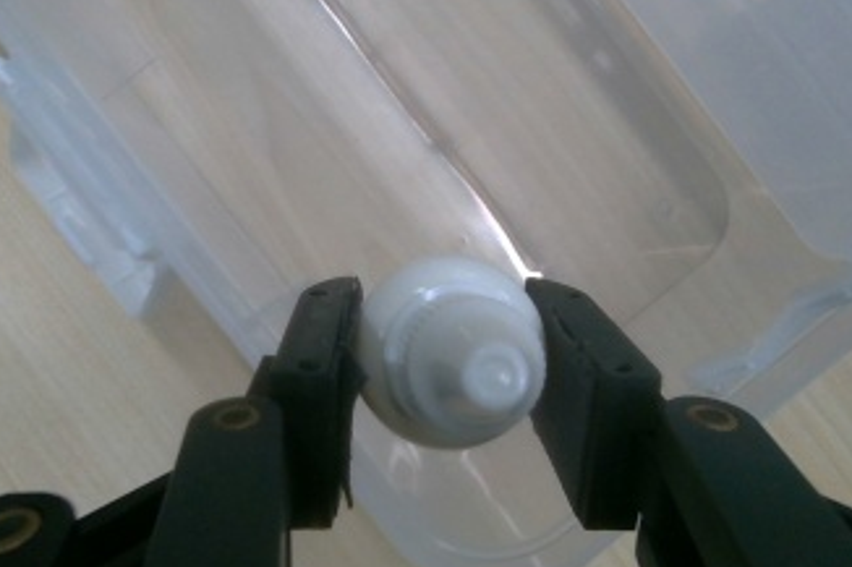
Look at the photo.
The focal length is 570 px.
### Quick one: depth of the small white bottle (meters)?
0.082m

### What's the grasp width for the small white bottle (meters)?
0.027m

